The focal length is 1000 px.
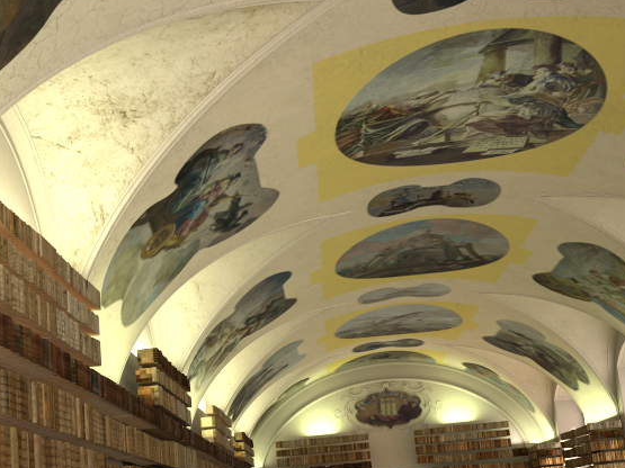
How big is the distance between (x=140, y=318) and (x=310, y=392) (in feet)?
73.9

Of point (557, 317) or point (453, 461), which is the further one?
point (453, 461)

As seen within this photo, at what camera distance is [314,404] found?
3702 centimetres

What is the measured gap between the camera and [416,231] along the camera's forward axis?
2061 cm

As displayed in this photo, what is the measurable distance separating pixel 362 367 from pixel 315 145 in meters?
23.6

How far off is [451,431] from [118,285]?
80.1 ft

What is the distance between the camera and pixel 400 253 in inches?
874

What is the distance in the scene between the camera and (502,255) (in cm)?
2235

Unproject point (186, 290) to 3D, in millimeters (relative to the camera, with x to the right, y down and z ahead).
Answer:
(-2432, 1095, 19127)

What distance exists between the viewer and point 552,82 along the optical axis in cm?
1392

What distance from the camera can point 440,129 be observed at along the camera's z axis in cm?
1538

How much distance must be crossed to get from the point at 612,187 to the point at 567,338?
10.7 meters

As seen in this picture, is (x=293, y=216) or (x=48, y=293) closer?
(x=48, y=293)

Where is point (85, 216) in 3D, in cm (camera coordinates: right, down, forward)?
(-277, -21, 1207)

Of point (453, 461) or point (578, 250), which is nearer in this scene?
point (578, 250)

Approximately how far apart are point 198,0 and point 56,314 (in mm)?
3376

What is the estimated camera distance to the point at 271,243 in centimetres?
1862

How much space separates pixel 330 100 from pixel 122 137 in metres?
3.02

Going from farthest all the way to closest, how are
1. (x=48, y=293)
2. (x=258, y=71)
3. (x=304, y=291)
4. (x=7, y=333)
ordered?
(x=304, y=291)
(x=258, y=71)
(x=48, y=293)
(x=7, y=333)

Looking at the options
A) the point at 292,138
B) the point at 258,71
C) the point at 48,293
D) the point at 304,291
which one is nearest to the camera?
the point at 48,293

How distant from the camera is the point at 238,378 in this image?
27120 millimetres

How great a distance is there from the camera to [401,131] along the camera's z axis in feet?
49.7

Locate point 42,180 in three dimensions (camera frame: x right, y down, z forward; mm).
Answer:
(-3214, -636, 11812)
